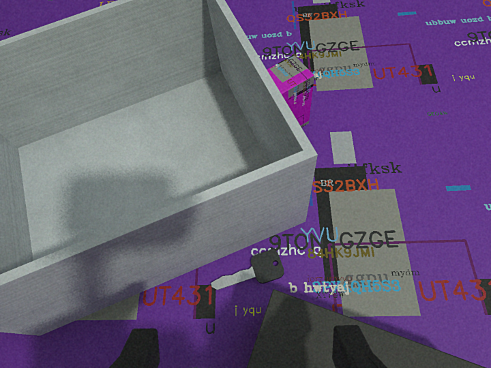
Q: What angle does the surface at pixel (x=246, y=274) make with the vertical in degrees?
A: 89°.
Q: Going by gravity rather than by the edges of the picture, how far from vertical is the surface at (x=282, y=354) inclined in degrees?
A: 90°.
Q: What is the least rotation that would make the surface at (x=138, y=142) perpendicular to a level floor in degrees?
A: 90°.
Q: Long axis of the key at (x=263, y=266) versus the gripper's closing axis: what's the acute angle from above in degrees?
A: 17°.
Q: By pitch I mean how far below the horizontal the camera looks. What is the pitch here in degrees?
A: 64°.
